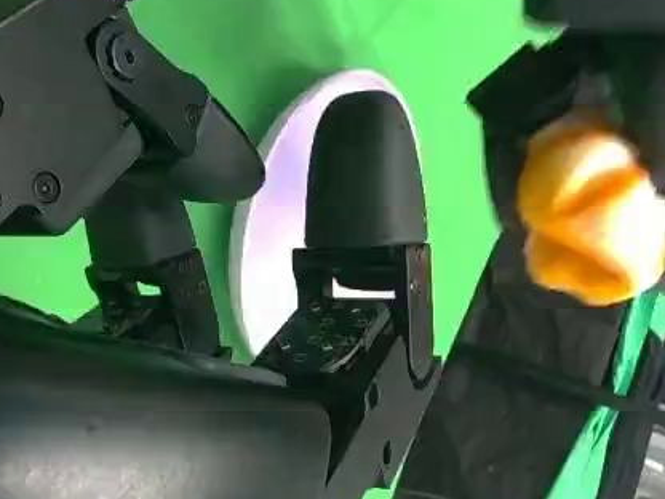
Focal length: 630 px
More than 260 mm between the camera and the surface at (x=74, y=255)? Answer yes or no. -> no
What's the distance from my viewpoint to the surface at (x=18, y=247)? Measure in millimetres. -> 187 mm
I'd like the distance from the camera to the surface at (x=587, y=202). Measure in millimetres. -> 164 mm
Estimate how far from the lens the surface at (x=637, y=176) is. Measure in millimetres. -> 163 mm
